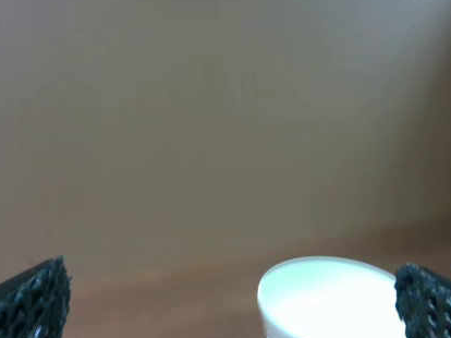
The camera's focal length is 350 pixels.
Prompt: I want to touch the white bowl @ <326, 296>. How should I move, in my own frame? Roughly is fine. Reply in plain English.
Response: Looks like 11 centimeters right, 28 centimeters down and 25 centimeters forward.

